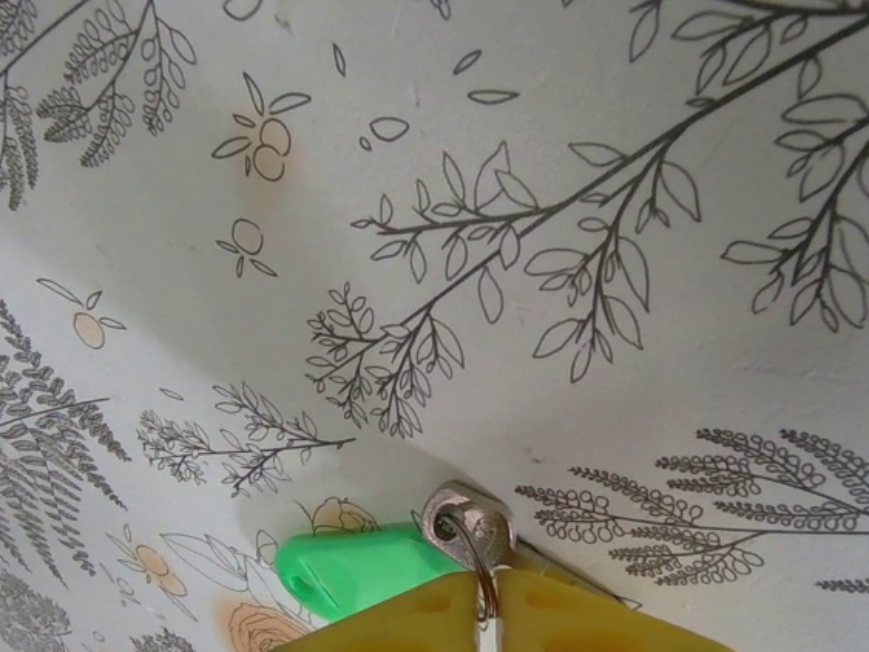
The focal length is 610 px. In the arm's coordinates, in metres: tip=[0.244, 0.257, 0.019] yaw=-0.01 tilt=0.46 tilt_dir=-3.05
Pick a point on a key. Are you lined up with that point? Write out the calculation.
Key: at (363, 567)
Where the gripper would land: (509, 566)
Error right in the picture ≈ -0.027 m
Error up in the picture ≈ -0.009 m
Picture right, in the arm's axes = (cos(yaw), sin(yaw)) = (cos(-0.01), sin(-0.01)) = (1.000, -0.010)
Picture up, in the arm's axes = (-sin(yaw), cos(yaw)) = (0.010, 1.000)
Move = error right × picture right + error up × picture up = -0.027 × (1.000, -0.010) + (-0.009) × (0.010, 1.000) = (-0.027, -0.009) m
Goal = tip + move = (0.244, 0.257) + (-0.027, -0.009) = (0.217, 0.248) m
Distance to move = √((-0.027)² + (-0.009)²) = 0.028 m
Lined up (within 0.02 m)? 0.028 ≥ 0.02, so no
